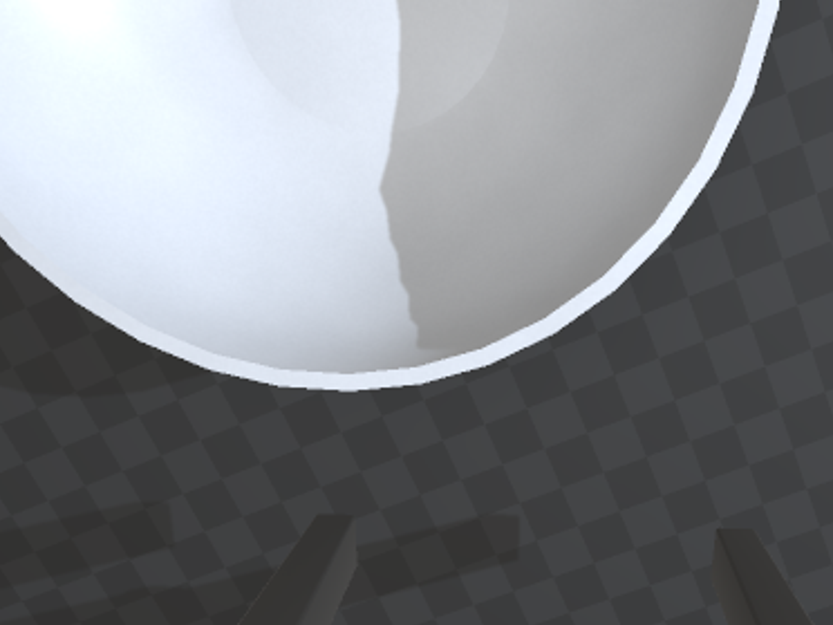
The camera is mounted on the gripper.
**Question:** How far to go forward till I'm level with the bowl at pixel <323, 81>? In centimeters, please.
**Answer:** It's 3.0 cm.

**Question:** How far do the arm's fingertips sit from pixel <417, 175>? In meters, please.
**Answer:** approx 0.079 m

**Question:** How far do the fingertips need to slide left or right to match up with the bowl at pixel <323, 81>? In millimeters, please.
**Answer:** 43 mm left or so.

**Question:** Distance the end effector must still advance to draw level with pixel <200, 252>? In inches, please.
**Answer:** 0.5 in or so.

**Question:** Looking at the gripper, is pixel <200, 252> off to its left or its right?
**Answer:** Left, no doubt.

